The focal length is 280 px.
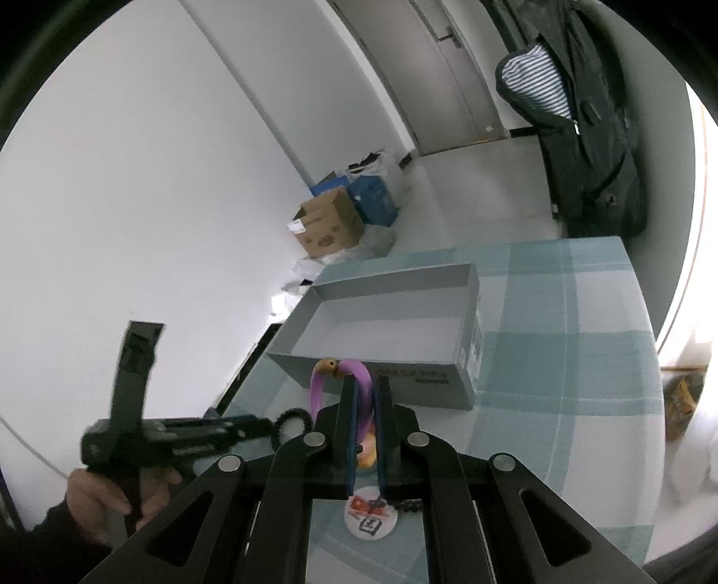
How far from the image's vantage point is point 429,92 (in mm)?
1747

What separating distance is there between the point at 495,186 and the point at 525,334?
1.392 m

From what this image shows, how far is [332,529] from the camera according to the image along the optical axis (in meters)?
0.160

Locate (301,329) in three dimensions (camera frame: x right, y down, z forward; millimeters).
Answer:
(-70, 18, 292)

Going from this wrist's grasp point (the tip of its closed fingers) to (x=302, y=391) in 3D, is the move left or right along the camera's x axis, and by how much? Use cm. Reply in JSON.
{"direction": "left", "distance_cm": 7.0}

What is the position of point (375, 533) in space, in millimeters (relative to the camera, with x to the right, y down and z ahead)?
(6, 149, 143)

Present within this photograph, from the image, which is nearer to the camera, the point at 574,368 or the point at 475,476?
the point at 475,476

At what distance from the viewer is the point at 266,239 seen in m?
1.155

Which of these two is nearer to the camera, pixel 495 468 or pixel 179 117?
pixel 495 468

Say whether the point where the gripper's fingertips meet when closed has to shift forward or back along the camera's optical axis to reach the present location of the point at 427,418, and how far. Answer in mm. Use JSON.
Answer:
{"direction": "forward", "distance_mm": 71}

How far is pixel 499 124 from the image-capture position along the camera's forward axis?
66.92 inches

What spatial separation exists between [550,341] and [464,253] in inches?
6.65

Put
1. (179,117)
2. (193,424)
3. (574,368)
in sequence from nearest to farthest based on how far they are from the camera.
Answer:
(574,368) < (193,424) < (179,117)

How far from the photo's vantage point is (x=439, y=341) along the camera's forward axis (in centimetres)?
24.5

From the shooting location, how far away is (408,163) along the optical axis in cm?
224.4

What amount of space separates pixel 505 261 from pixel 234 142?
1.232 metres

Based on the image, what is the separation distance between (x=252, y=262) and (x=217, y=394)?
22.78 inches

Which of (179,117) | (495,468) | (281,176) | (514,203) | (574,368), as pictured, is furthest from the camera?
(281,176)

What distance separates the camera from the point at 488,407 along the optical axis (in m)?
0.181

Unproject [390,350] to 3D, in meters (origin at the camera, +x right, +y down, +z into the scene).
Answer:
(0.023, 0.037, 0.266)

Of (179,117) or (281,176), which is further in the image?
(281,176)

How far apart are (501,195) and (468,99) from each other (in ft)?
4.109

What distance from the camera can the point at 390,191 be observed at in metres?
1.461

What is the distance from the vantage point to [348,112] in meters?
1.585

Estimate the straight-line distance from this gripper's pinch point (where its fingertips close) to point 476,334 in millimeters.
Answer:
108

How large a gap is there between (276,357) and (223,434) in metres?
0.093

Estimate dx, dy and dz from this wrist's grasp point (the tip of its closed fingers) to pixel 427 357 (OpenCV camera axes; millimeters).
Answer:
(52, 4, 109)
